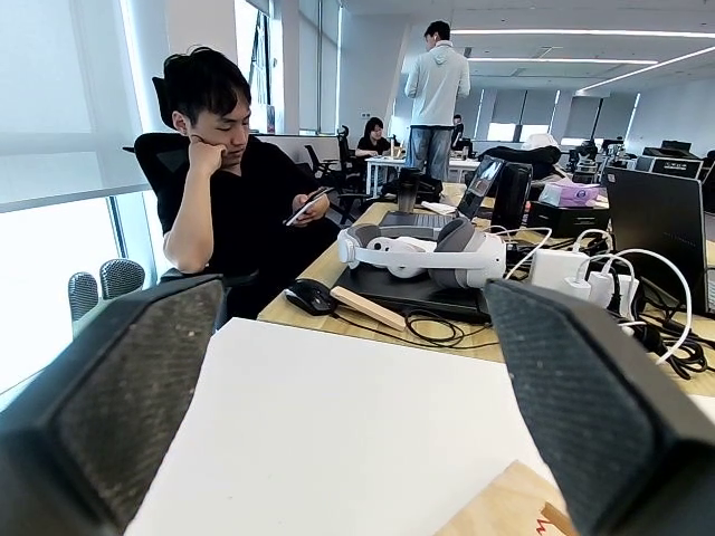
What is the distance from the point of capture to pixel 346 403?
0.357 metres

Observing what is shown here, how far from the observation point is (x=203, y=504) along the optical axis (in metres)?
0.254

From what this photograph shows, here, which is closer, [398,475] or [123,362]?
[123,362]

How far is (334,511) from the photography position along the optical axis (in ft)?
0.836

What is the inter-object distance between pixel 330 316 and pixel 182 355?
46.8 cm

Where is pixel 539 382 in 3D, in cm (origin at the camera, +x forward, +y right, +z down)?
(7.2, 3.9, 2.3)

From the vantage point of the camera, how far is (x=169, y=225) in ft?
2.931

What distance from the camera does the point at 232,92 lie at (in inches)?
32.73

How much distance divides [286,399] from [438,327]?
0.264m

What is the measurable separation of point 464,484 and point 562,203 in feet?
3.539

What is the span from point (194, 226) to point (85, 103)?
33.13 inches

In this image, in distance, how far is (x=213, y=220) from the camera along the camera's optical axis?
886mm

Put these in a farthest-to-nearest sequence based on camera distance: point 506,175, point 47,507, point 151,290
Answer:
point 506,175 → point 151,290 → point 47,507

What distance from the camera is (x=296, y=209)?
3.322 ft

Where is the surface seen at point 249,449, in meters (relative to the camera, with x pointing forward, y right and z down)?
(0.300, -0.093, 0.154)

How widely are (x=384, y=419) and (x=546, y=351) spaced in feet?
0.984

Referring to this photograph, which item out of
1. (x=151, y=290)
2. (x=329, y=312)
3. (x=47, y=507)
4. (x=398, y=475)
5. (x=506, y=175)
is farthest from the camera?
(x=506, y=175)

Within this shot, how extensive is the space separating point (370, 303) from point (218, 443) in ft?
0.972

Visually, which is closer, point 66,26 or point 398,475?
point 398,475

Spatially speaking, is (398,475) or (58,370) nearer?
(58,370)

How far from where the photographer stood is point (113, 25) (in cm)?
122.3

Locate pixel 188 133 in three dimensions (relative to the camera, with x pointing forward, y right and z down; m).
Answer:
(0.872, -0.428, -0.365)

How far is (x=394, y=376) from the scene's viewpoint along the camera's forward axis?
1.319 ft
